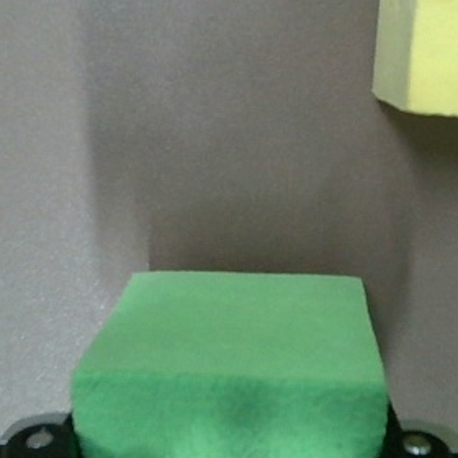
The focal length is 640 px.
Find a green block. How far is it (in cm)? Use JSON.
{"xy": [231, 399], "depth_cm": 11.2}
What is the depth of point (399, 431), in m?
0.119
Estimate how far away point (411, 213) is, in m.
0.176
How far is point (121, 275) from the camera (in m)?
0.178
